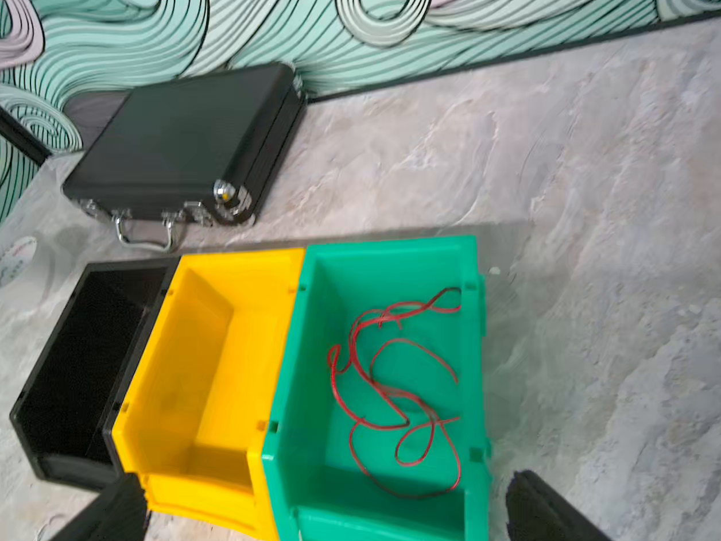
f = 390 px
On which side should I place a label so it sits over the black bin @ <76, 387>, right or left?

Left.

Does the black bin @ <76, 387> come after or before the image centre in a left-to-right scan?

Before.

